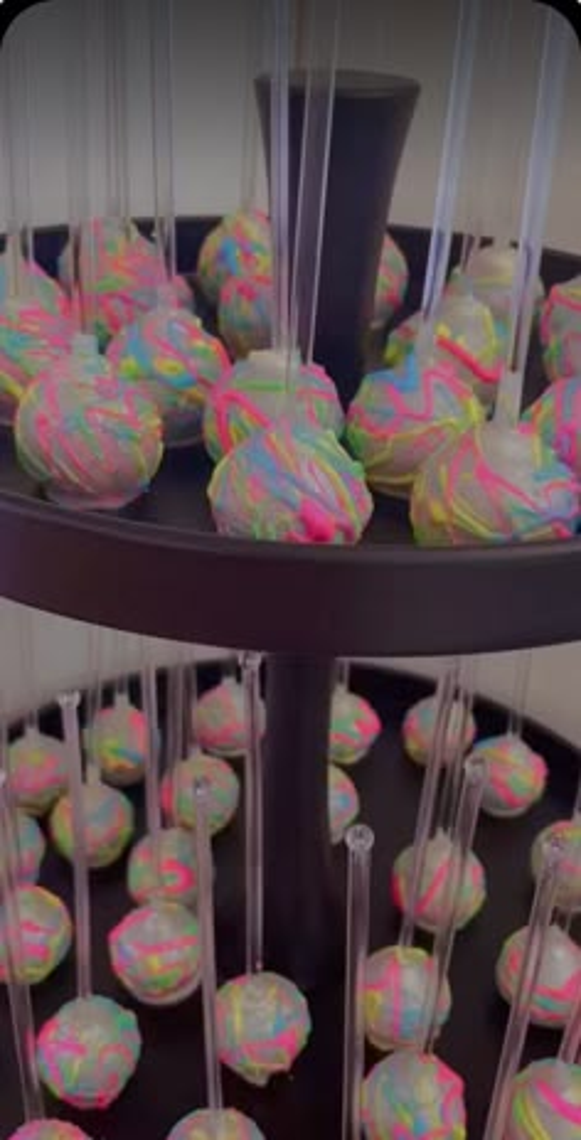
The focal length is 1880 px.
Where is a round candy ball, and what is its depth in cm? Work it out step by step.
Pixel: (291, 488)
Edge pixels: (210, 481), (370, 496)
Span in the image = sqrt((370 - 210)^2 + (496 - 481)^2) = 161 px
Real span ≈ 3.8 cm
Distance = focal length * real span / span in the image = 1880 * 3.8 / 161 = 44.4 cm
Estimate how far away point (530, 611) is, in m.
0.416
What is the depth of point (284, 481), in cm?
44.4
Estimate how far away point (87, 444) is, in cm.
46.3
